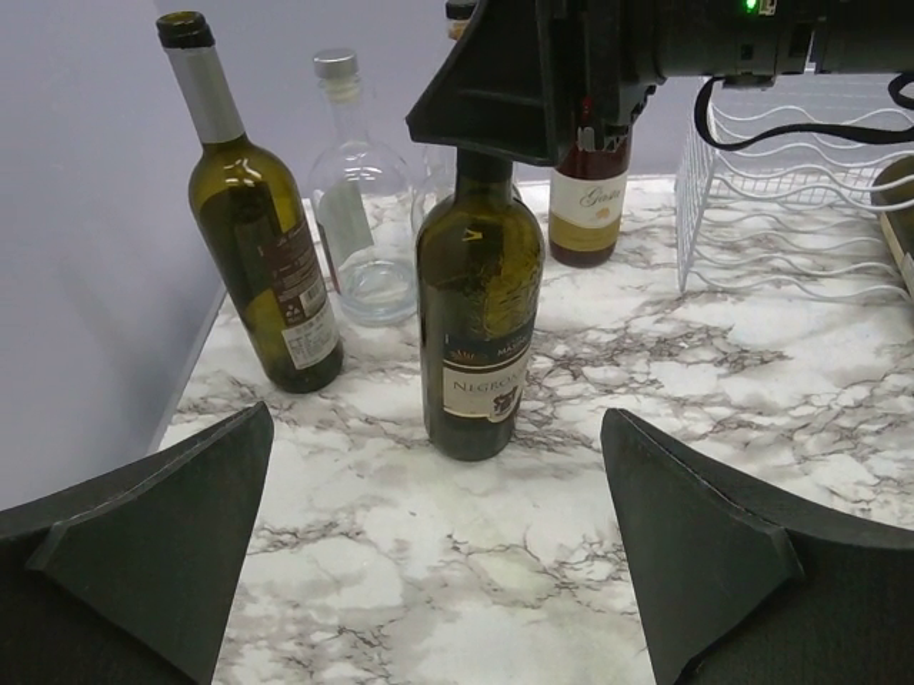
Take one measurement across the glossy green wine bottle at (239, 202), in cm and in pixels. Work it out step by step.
True span: about 7.1 cm
Edge pixels: (196, 220), (294, 181)
Span in pixels = sqrt((294 - 196)^2 + (220 - 181)^2) = 105 px
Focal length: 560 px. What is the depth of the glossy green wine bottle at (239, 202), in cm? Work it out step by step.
Depth = focal length * true span / span in pixels = 560 * 7.1 / 105 = 37.9 cm
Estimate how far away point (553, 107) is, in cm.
20.5
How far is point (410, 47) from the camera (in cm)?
62.9
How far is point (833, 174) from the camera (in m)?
0.694
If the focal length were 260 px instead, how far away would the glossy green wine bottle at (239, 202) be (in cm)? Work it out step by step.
Depth = focal length * true span / span in pixels = 260 * 7.1 / 105 = 17.6 cm
